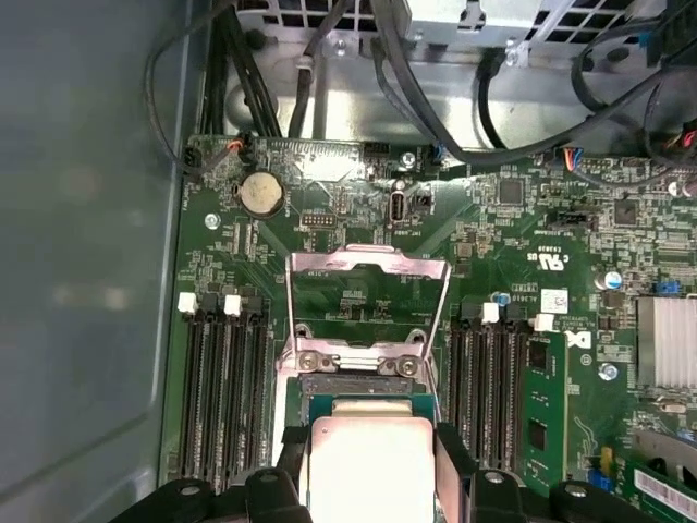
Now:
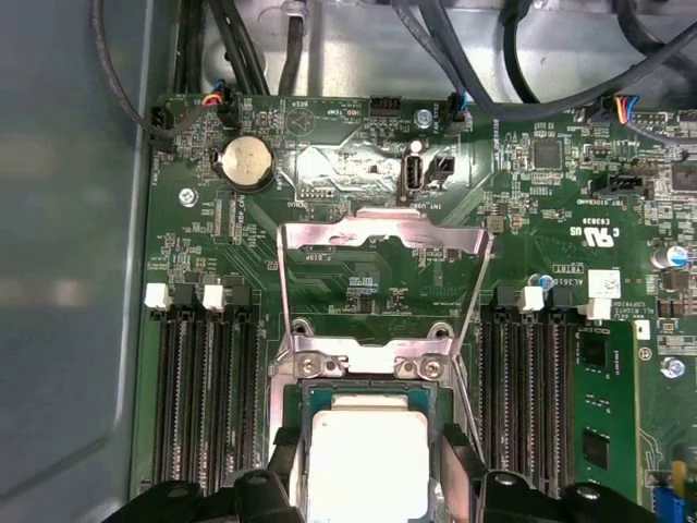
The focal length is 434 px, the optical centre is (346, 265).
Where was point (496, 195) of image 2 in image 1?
[466, 225]
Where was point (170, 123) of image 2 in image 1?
[199, 161]
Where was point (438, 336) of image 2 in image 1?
[415, 340]
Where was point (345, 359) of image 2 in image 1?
[338, 357]
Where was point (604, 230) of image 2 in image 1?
[556, 256]
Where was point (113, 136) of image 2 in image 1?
[155, 174]
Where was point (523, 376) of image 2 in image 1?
[483, 375]
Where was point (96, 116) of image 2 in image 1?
[144, 160]
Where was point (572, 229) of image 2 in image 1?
[529, 255]
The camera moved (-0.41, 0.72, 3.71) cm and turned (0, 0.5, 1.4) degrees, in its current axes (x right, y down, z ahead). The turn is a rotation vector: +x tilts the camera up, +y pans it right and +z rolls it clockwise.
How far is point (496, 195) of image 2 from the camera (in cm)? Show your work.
In image 1: (466, 225)
Lens distortion: small
With the camera's turn undone = (466, 225) rotated by (0, -0.5, -1.4) degrees = (461, 222)
Shift in x = 461 − 496 = -35 px
Pixels from centre = 461 − 346 = 115 px
Depth = (focal length × move right − pixels from centre × move ahead) / shift = (434 × (-0.41) − 115 × 3.71) / (-35) = (-177.94 − 426.65) / (-35) = -604.59 / (-35) = 17.3 cm
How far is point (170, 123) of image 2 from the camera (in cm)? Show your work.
In image 1: (199, 161)
Lens distortion: small
With the camera's turn undone = (199, 161) rotated by (0, -0.5, -1.4) degrees = (192, 164)
Shift in y = 164 − 123 = 41 px
Pixels from centre = 164 − 265 = -101 px
Depth = (focal length × move down − pixels from centre × move ahead) / shift = (434 × 0.72 − (-101) × 3.71) / 41 = (312.48 − (-374.71)) / 41 = 687.19 / 41 = 16.8 cm
